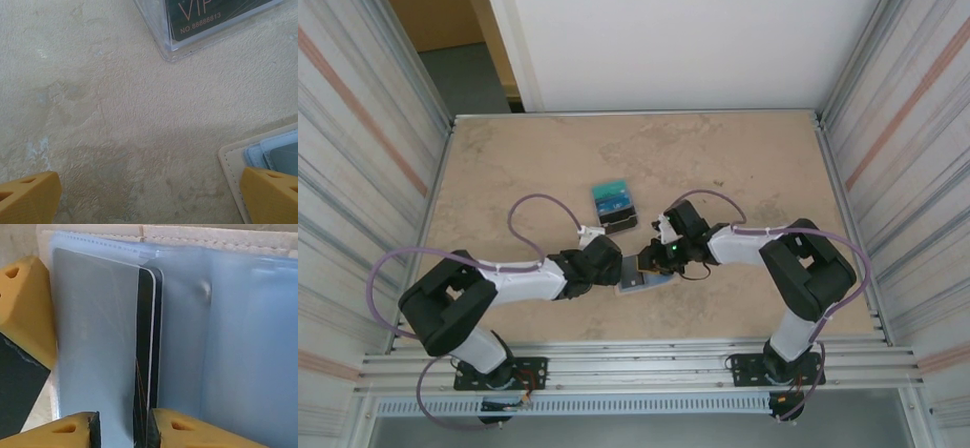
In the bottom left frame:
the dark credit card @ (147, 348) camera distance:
9.9 centimetres.
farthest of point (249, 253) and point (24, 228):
Point (24, 228).
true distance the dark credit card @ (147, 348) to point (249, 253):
3.9 centimetres.
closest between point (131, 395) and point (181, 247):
Point (181, 247).
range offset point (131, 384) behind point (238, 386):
2.4 centimetres.
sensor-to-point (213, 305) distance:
8.4 centimetres.
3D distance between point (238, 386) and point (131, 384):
3.6 centimetres.
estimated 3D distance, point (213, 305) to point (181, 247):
1.8 centimetres.
